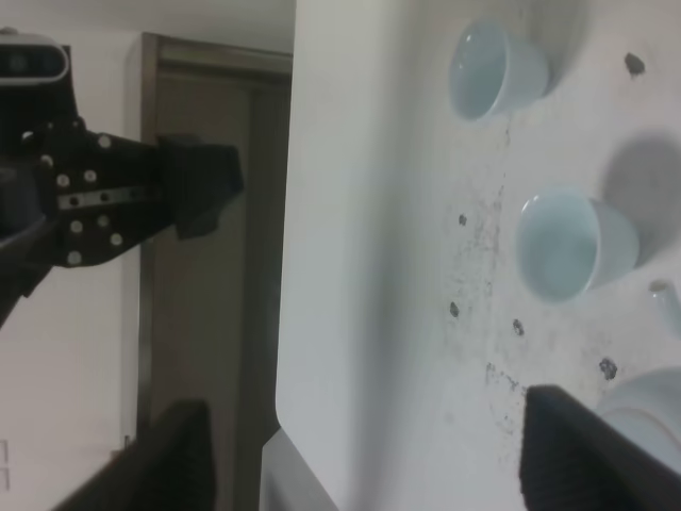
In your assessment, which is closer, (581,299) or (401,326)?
(581,299)

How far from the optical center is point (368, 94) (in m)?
0.61

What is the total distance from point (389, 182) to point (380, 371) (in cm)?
16.6

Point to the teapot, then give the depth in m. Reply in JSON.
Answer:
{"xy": [651, 413], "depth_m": 0.207}

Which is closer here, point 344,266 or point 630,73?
point 630,73

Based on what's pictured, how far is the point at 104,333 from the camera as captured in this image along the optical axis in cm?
131.7

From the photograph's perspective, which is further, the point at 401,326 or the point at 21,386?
the point at 21,386

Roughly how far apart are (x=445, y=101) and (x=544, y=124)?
0.12 meters

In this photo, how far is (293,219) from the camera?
0.82 m

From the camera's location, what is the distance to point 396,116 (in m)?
0.55

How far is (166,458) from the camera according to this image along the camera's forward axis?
102 millimetres

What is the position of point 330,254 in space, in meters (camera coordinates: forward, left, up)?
(0.692, 0.009, 0.005)

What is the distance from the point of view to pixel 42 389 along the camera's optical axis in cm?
128.8

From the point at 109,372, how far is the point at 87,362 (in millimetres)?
47

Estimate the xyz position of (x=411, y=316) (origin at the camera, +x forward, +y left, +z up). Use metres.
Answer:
(0.513, -0.058, -0.045)

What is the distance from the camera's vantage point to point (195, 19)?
1.26m

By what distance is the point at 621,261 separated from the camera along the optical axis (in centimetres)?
28.6

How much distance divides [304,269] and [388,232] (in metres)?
0.23
